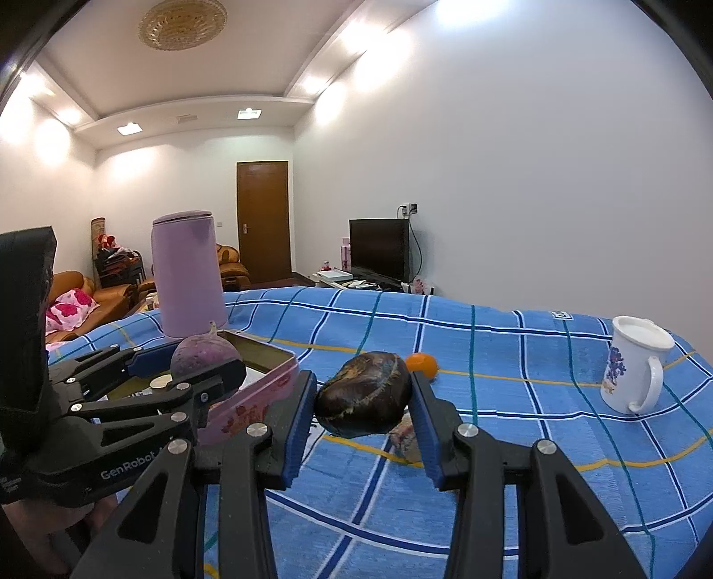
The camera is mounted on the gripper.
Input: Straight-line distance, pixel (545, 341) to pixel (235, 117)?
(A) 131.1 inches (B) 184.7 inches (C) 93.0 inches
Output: (B)
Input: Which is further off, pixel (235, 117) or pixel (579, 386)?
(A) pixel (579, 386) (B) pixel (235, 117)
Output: (B)
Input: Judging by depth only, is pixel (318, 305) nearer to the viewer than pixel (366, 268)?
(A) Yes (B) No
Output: (A)
